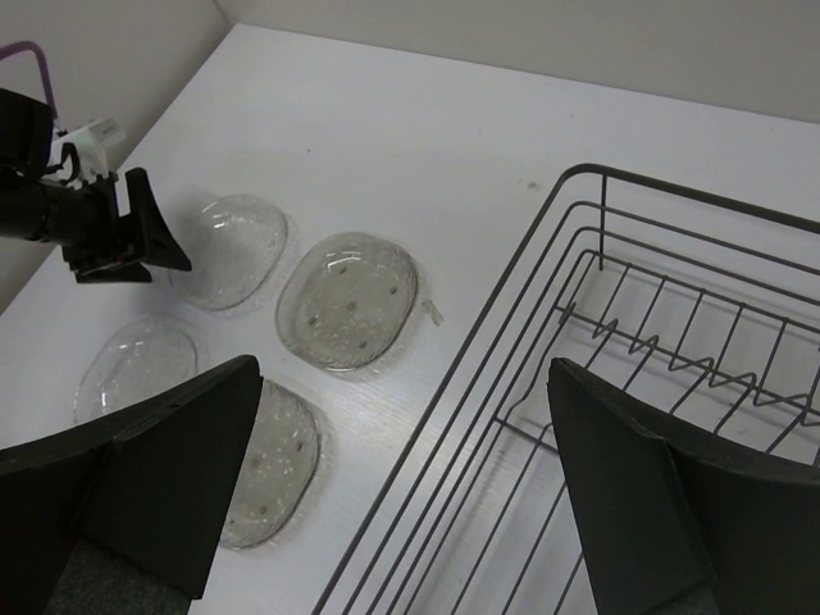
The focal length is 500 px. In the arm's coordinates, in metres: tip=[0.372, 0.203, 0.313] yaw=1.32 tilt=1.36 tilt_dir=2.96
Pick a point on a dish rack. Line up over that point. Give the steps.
Dish rack: at (673, 288)
Spot straight below the gripper: (517, 489)
Error right in the image ≈ 0.145 m
Error up in the image ≈ 0.158 m
Image right, in the arm's axes = (cos(yaw), sin(yaw)) = (cos(1.32), sin(1.32)) = (0.248, 0.969)
Image up, in the arm's axes = (-sin(yaw), cos(yaw)) = (-0.969, 0.248)
Move = error right × image right + error up × image up = 0.145 × (0.248, 0.969) + 0.158 × (-0.969, 0.248) = (-0.117, 0.180) m
Goal = tip + move = (0.372, 0.203) + (-0.117, 0.180) = (0.255, 0.383) m
Distance to move = √((-0.117)² + 0.180²) = 0.215 m
Lined up before the move (within 0.02 m)? 0.215 ≥ 0.02, so no
